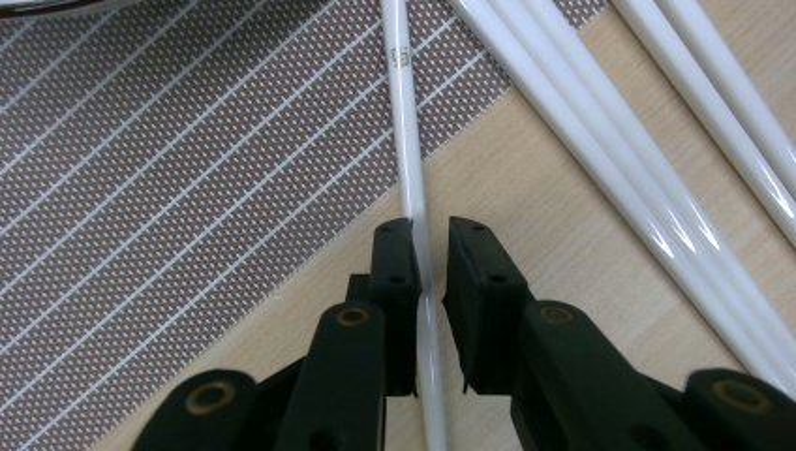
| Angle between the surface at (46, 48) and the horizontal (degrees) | 1° |
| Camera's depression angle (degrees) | 86° |
